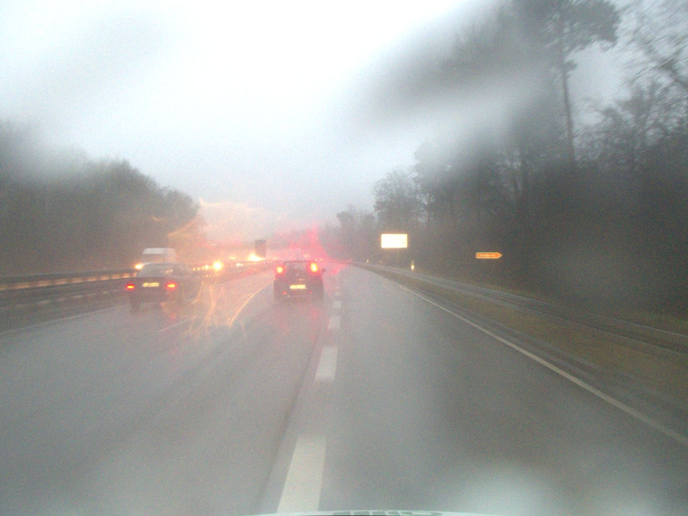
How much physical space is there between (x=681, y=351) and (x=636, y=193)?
86.9 feet

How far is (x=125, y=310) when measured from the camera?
19875 millimetres

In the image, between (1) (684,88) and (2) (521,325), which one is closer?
(2) (521,325)

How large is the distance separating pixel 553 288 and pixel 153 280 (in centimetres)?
1981

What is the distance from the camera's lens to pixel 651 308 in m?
21.5

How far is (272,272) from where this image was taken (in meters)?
22.3

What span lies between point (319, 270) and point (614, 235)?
13.1m

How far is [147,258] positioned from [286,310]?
4.70 meters

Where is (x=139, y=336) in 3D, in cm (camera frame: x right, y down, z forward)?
(-580, 212, 1984)

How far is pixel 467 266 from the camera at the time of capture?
1702 inches

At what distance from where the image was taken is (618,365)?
378 inches

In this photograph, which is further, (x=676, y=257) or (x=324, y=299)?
(x=676, y=257)

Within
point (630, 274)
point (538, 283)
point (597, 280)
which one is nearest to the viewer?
point (630, 274)

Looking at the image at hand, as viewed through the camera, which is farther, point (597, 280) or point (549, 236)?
point (549, 236)

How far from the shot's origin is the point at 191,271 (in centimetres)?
2024

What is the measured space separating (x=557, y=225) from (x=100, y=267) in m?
19.4

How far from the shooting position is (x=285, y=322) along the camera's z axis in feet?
72.8

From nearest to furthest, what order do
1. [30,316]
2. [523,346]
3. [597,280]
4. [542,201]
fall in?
1. [523,346]
2. [30,316]
3. [597,280]
4. [542,201]

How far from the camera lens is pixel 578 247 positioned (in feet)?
96.1

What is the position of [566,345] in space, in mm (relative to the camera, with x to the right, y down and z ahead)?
(3771, 1409, 11766)

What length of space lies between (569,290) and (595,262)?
2.90 meters

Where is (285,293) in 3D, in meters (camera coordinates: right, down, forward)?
(-1.89, 1.08, 22.41)

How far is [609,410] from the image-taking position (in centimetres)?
719
